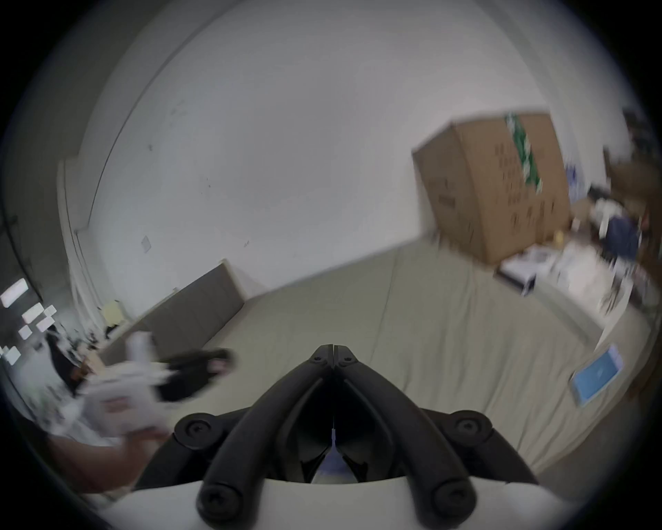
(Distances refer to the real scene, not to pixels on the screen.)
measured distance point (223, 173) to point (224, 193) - 0.156 m.
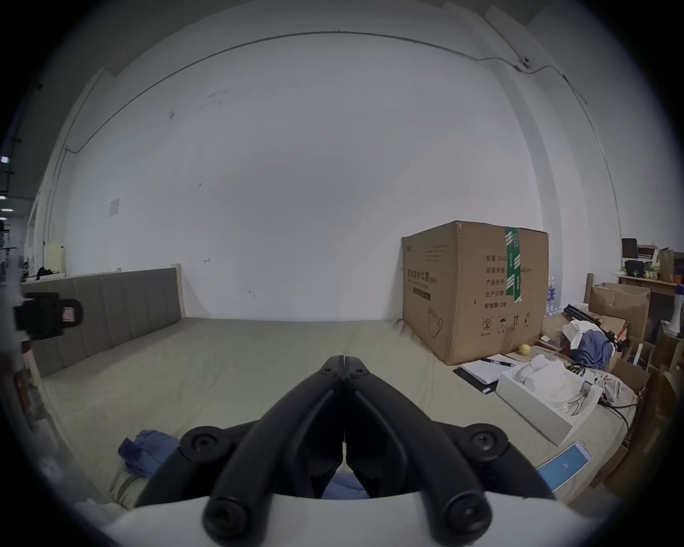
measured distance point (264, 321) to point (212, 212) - 0.809 m.
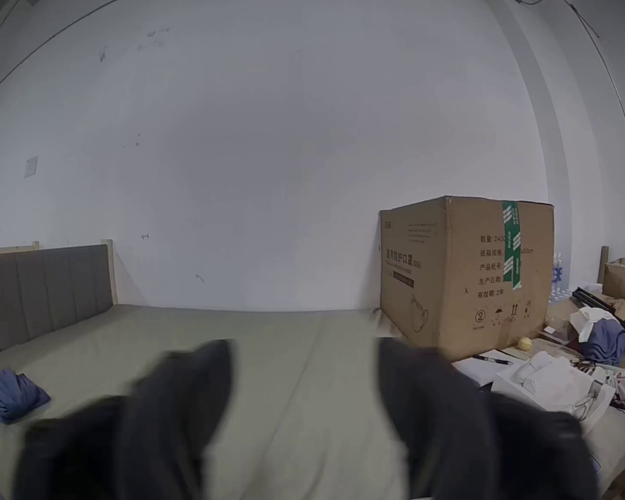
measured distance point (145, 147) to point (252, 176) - 0.696 m.
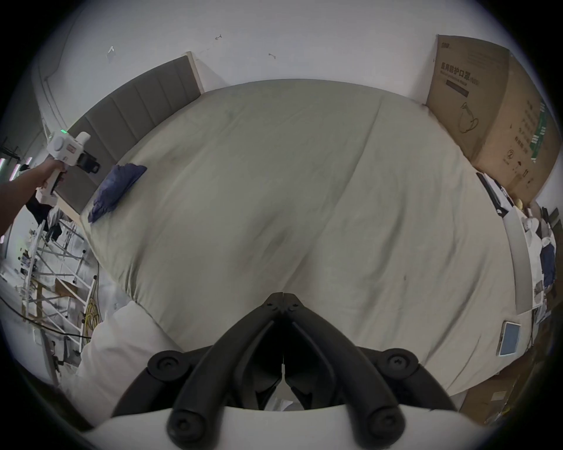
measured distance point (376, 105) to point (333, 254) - 0.614 m.
